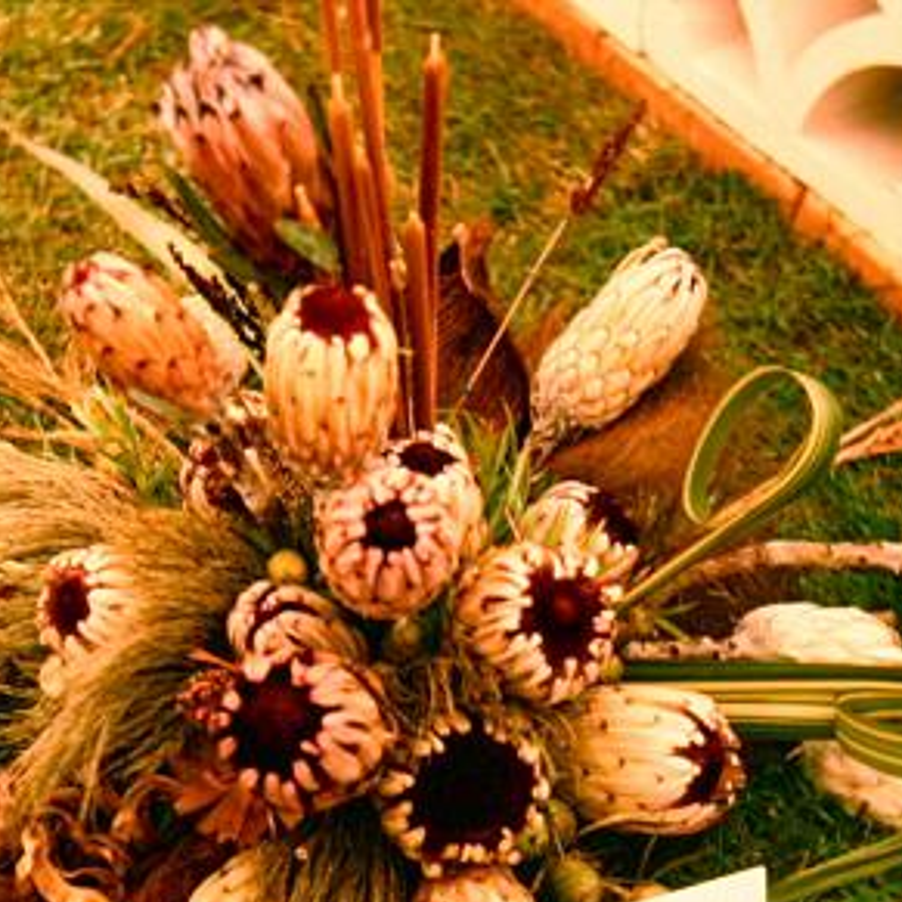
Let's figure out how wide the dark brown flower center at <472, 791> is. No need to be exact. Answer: Roughly 2 in.
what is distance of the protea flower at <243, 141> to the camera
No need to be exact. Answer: Roughly 44 in.
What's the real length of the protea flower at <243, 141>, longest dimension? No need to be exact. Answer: Roughly 4 in.
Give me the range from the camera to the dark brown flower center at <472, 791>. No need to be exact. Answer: Roughly 45 in.
